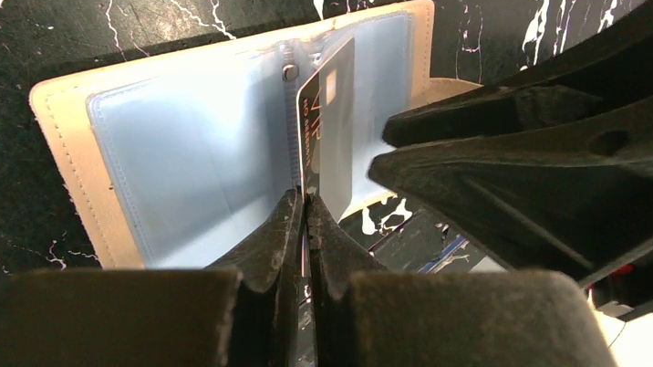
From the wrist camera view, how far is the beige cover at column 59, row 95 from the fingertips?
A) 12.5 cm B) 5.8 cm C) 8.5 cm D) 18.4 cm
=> C)
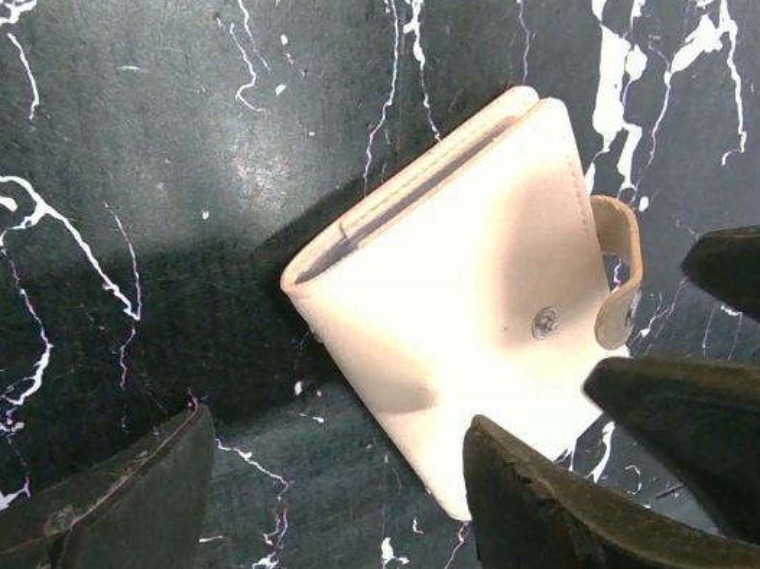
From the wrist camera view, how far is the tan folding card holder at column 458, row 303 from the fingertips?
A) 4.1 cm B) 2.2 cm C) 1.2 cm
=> A)
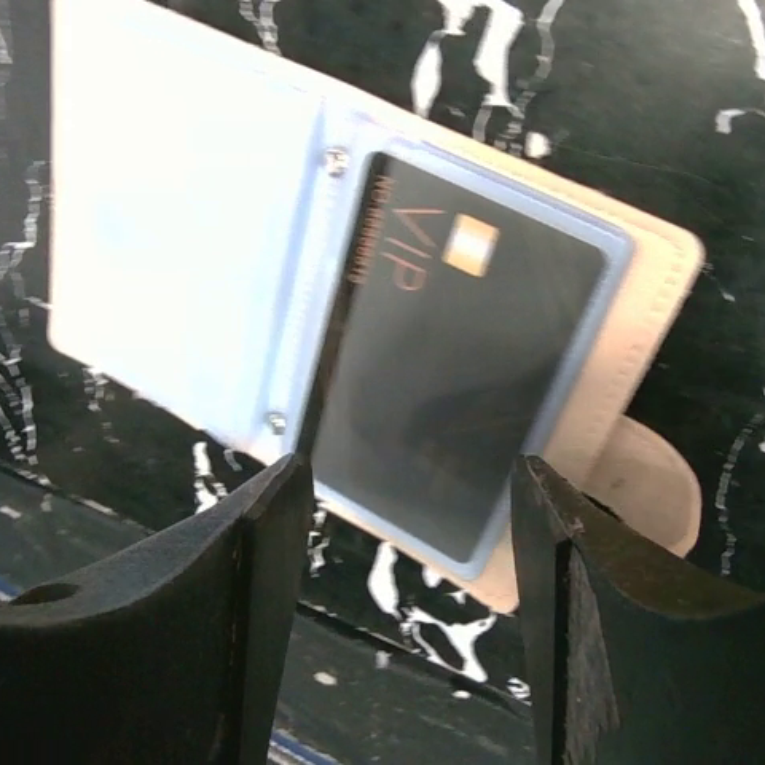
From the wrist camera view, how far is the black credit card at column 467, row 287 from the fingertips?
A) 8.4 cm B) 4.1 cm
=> B)
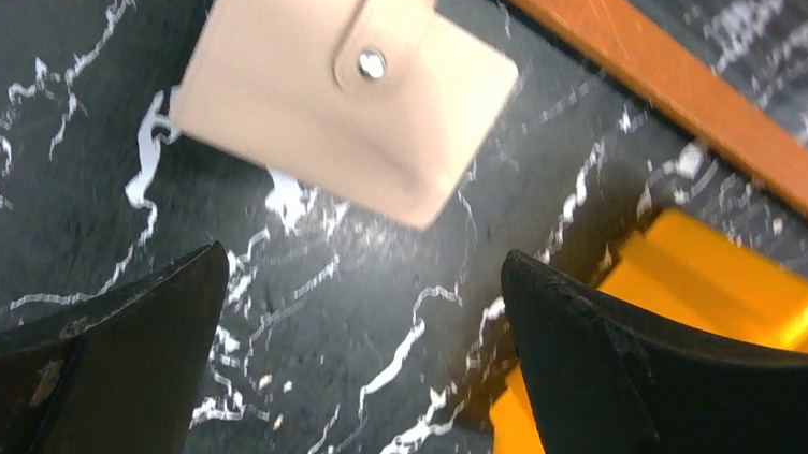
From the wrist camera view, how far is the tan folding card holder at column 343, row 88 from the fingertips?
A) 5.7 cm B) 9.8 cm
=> A)
